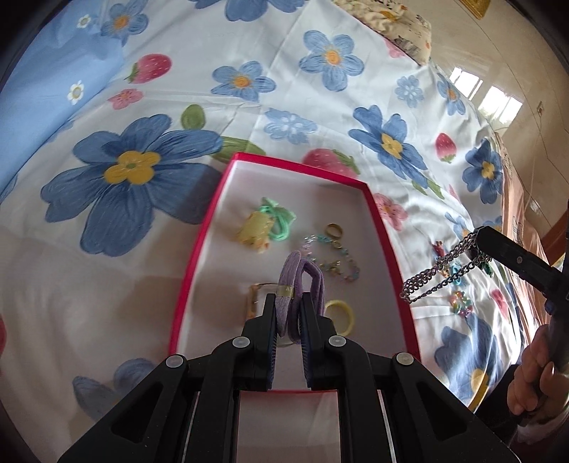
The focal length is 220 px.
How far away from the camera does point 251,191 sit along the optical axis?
0.283m

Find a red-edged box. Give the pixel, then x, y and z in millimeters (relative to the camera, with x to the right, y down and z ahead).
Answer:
[373,212], at (123, -45, 296)

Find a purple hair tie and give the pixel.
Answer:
(298, 281)

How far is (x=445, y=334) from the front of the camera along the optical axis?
0.217 meters

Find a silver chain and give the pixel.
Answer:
(421, 280)

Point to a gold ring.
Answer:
[334,229]

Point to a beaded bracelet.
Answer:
(338,263)

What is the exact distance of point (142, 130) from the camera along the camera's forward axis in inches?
10.52

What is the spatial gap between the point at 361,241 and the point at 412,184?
0.307 m

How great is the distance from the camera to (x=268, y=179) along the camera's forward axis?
307 mm

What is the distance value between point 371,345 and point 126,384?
219mm

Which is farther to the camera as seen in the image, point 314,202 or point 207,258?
point 314,202

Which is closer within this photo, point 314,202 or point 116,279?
point 116,279

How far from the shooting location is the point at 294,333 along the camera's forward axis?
4.44 inches

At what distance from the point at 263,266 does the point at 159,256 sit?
0.104 metres

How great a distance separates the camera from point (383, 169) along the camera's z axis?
433mm

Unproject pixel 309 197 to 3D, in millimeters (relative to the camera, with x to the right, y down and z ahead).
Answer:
(31, -66, 306)

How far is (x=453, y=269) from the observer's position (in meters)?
0.316

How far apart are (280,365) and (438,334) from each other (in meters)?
0.205

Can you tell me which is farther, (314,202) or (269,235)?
(314,202)

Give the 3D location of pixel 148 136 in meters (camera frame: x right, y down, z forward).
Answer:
(-0.222, -0.171, 0.266)

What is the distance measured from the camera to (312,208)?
29.4cm

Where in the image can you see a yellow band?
(341,315)
